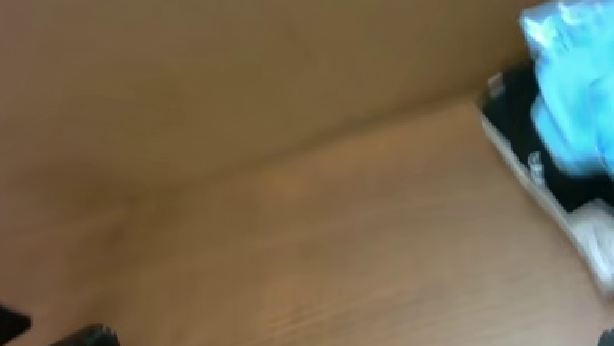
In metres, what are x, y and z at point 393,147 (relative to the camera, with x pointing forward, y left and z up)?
(0.707, -0.124, 0.036)

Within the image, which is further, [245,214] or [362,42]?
[245,214]

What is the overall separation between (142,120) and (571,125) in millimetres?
537

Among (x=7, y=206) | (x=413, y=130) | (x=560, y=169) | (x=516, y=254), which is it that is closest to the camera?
(x=560, y=169)

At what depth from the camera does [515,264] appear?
1.794ft

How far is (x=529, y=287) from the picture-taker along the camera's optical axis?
527mm

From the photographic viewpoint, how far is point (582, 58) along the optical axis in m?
0.420

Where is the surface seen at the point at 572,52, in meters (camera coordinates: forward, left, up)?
(0.432, -0.240, 0.109)

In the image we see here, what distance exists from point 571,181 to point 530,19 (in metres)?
0.172

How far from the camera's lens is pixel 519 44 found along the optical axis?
610 millimetres

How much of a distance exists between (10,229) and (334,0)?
0.769 metres

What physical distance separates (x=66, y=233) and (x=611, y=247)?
2.852 ft

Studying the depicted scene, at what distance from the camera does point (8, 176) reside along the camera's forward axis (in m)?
0.818

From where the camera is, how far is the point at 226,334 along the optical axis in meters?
0.679

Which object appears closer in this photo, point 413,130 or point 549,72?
point 549,72

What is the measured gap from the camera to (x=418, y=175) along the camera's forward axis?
0.664 meters

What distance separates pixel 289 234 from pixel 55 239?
0.487 metres

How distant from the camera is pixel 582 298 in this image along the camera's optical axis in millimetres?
497

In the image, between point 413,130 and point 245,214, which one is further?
point 245,214

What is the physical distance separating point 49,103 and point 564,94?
603 millimetres

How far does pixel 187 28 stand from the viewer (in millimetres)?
570

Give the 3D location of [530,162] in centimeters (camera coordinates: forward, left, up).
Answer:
(49.8, -23.0, 1.0)

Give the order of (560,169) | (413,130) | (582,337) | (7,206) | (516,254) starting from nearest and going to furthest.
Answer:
(560,169), (582,337), (516,254), (413,130), (7,206)
